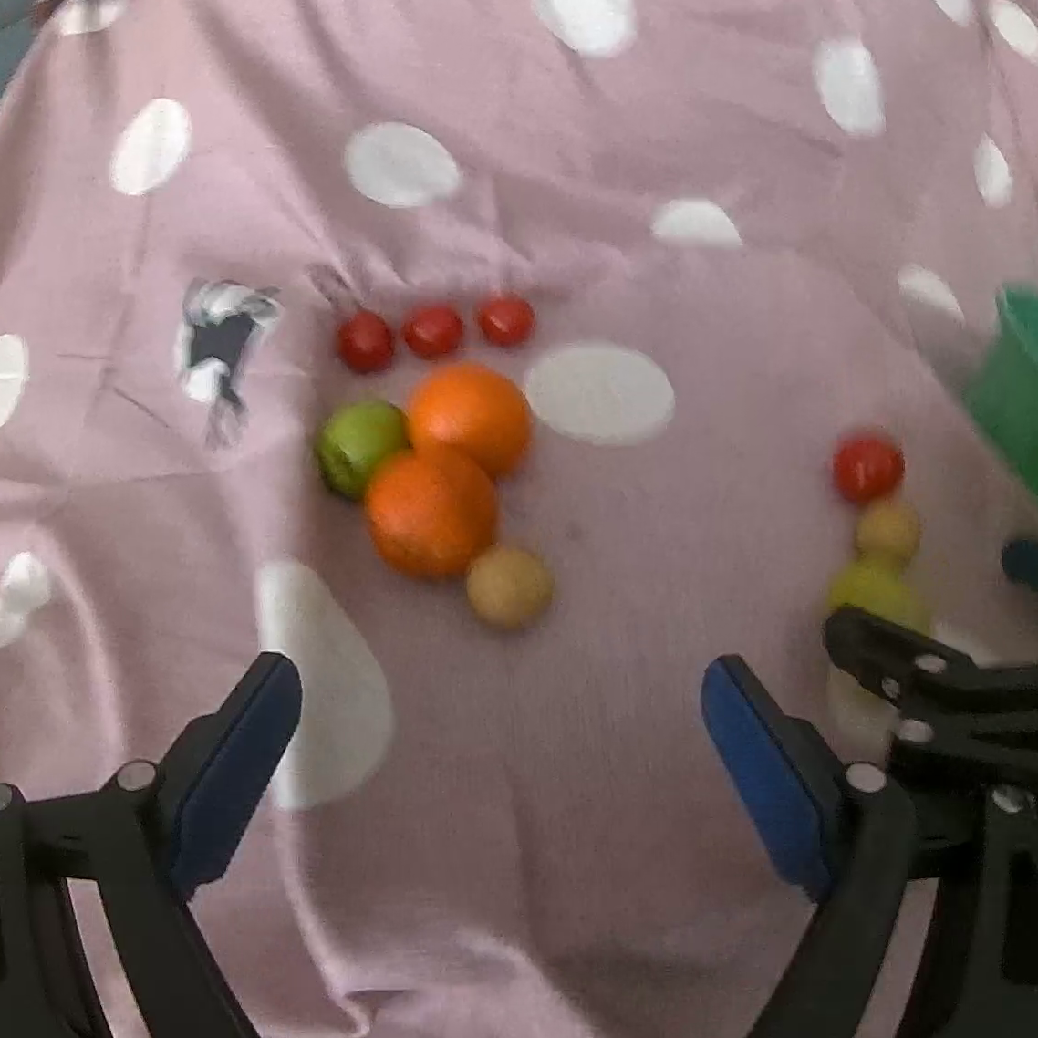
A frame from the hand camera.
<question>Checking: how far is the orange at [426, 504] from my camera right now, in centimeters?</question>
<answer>16.1cm</answer>
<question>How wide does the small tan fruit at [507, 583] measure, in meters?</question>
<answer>0.024m</answer>
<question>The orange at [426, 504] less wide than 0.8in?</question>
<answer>no</answer>
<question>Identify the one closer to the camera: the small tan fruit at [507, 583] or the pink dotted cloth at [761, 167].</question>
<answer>the small tan fruit</answer>
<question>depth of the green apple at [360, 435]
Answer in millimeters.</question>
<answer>187mm</answer>
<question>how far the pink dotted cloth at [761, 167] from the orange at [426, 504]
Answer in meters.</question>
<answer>0.329m</answer>
